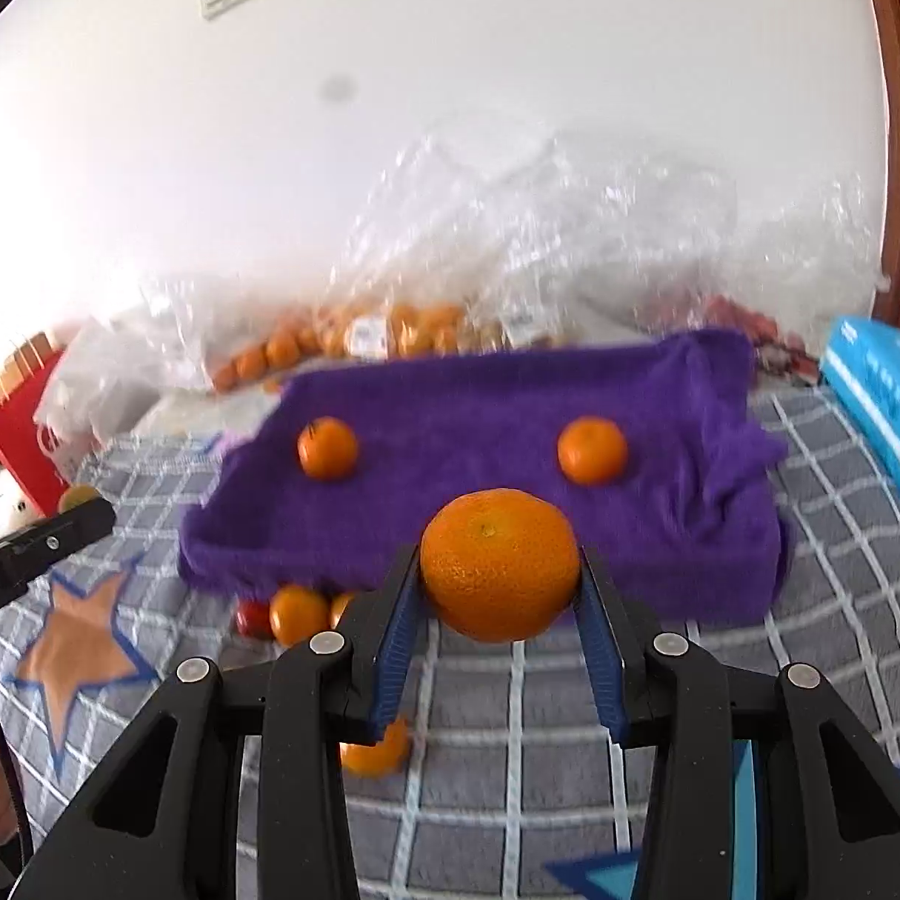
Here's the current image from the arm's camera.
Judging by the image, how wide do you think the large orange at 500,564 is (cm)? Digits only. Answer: 3.7
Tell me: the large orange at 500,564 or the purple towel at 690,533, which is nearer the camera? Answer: large orange
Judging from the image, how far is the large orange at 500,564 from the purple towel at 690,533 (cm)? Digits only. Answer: 16.8
